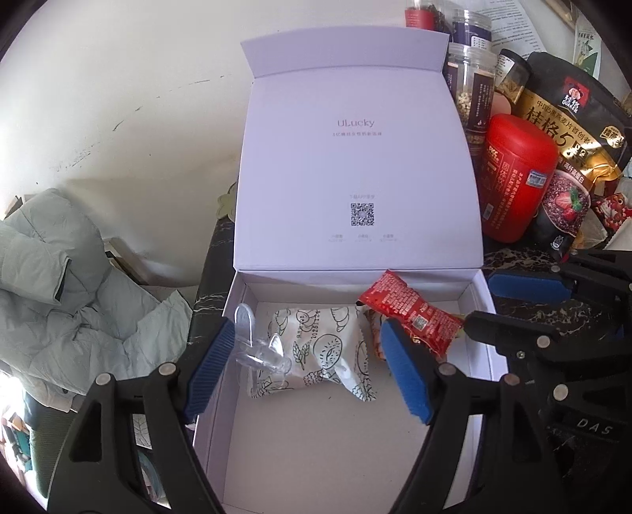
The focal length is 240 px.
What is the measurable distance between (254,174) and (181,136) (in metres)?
0.27

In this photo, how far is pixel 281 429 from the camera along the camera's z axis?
16.5 cm

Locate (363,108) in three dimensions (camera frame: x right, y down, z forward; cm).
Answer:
(5.3, -14.0, 20.2)

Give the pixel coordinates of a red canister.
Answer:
(518, 178)

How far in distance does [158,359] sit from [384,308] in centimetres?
52.6

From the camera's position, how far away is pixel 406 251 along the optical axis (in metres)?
0.19

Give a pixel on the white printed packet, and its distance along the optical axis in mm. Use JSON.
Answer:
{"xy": [324, 348], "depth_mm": 160}

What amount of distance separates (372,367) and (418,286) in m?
0.08

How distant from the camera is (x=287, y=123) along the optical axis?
0.697ft

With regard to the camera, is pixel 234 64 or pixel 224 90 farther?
pixel 224 90

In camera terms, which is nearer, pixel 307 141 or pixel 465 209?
pixel 465 209

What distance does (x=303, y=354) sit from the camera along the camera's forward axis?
0.533 ft

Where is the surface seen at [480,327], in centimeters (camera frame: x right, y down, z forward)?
(8.9, 3.9, 9.8)

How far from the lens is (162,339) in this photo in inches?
18.36

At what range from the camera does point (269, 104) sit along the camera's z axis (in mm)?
219

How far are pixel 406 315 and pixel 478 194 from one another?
0.21 meters

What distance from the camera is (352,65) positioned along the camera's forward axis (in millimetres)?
209

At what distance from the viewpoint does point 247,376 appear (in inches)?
7.79

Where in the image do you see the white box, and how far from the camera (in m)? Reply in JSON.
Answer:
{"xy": [359, 165], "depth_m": 0.197}

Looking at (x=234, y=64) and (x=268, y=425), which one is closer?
(x=268, y=425)
